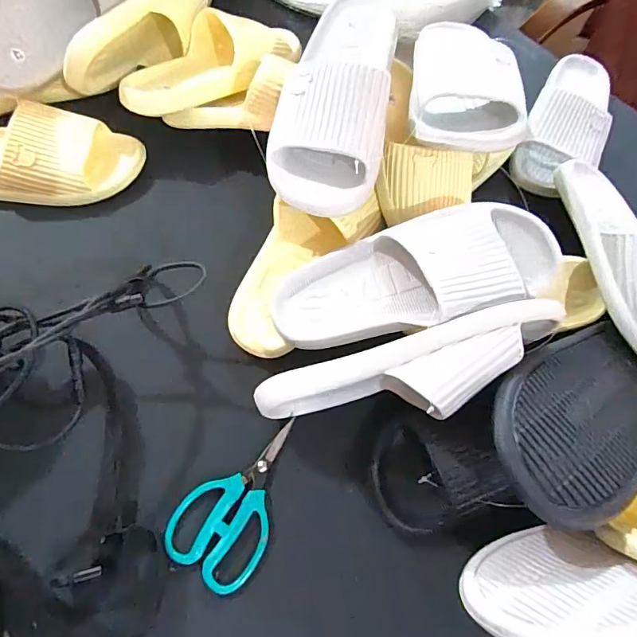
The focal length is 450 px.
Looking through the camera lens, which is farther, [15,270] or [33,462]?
[15,270]

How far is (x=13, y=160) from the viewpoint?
0.49 metres

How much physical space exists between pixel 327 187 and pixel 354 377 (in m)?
0.18

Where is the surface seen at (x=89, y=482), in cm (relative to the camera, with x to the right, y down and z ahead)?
(-21.0, 15.1, 41.4)

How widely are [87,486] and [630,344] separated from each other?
1.762 ft

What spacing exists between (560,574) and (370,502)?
160 millimetres

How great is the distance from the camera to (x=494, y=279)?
0.37m

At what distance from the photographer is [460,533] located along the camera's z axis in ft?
1.28

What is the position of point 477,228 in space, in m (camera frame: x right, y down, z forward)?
(0.139, -0.078, 0.393)

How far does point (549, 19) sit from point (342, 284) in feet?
3.36

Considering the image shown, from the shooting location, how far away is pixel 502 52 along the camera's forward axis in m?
0.45

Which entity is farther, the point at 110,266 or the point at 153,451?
the point at 110,266

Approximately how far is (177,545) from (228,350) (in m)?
0.18

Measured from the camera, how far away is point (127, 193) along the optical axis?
1.794 ft

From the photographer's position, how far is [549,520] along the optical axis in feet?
0.96

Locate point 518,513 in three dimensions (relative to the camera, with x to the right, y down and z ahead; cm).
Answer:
(16.5, 16.0, 37.1)

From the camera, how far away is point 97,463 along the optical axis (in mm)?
421

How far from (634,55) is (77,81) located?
1246mm

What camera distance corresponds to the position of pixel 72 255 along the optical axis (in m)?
0.52

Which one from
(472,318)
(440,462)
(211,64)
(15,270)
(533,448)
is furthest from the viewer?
(211,64)

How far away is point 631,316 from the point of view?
1.437 feet

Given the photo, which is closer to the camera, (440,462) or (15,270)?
(440,462)

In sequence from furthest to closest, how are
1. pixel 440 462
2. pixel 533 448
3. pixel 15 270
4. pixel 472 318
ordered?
pixel 15 270, pixel 440 462, pixel 472 318, pixel 533 448
